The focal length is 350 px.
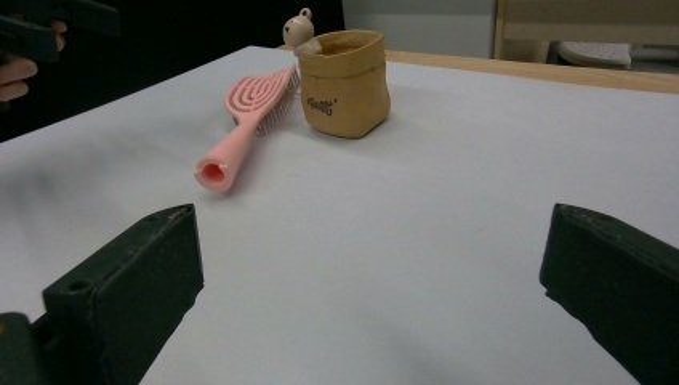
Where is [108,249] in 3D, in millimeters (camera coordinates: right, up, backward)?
(-46, -11, -68)

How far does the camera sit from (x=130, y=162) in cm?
36.5

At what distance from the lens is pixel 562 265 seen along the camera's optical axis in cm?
8.0

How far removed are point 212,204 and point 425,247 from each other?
169mm

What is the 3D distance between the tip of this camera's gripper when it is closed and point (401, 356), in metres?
0.080

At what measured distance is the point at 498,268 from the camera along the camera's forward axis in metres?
0.181

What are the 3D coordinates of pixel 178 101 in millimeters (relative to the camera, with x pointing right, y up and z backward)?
(-230, 130, -498)

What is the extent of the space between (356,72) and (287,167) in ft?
0.318

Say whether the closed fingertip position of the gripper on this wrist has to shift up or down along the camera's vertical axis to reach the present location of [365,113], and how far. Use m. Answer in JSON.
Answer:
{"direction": "up", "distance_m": 0.075}

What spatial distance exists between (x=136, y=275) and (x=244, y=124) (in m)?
0.276

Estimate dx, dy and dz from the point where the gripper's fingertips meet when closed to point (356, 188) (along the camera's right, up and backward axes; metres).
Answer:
(0.004, 0.009, -0.146)

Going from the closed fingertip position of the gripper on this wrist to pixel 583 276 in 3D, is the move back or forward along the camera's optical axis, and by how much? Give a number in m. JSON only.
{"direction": "back", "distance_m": 0.036}

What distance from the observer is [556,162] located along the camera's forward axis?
24.0 cm

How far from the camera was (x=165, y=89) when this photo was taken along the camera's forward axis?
1.840ft

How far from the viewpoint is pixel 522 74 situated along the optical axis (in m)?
0.407

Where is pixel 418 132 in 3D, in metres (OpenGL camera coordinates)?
(0.071, 0.053, -0.308)

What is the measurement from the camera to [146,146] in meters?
0.391

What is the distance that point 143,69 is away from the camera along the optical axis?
1269 millimetres

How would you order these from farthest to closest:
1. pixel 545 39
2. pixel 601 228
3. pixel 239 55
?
pixel 545 39
pixel 239 55
pixel 601 228

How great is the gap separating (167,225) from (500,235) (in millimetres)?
178

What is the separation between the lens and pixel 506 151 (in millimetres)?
260

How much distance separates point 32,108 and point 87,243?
3.776 feet

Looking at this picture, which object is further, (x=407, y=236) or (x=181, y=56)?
(x=181, y=56)

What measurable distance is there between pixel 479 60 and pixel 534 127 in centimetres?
23.0

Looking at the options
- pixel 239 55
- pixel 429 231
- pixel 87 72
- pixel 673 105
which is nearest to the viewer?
pixel 429 231

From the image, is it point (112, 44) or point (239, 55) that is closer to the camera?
point (239, 55)

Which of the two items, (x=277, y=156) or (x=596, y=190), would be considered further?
(x=277, y=156)
